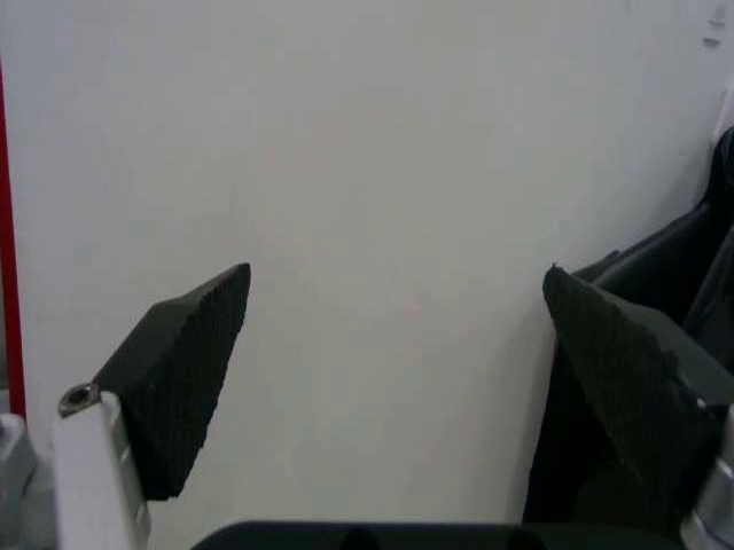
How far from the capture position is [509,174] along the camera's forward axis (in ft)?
1.278

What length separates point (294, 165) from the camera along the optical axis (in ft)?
1.298

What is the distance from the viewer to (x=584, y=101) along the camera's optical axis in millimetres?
374

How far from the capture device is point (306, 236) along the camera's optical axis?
1.341 feet

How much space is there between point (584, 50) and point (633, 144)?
90 mm

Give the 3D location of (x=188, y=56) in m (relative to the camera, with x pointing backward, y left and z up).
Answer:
(-0.379, 0.184, 0.174)

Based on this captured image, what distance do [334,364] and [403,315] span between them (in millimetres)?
92

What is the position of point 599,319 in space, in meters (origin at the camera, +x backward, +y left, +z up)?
(-0.097, -0.061, -0.007)

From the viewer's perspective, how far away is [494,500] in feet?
1.515

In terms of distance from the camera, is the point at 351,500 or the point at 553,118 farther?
the point at 351,500

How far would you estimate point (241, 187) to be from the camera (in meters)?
0.401

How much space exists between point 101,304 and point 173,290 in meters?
0.090

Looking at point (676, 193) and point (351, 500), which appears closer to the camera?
point (676, 193)

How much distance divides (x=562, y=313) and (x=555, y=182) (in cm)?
32.2

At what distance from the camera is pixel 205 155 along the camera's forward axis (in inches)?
15.61

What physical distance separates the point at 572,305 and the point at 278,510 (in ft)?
1.508

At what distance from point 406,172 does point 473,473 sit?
28.5 cm

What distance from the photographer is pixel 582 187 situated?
389 millimetres

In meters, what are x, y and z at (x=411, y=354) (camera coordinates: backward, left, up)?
(-0.430, -0.052, -0.064)

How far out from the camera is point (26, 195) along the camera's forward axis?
1.342 ft

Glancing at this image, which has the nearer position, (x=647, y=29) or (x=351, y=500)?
(x=647, y=29)
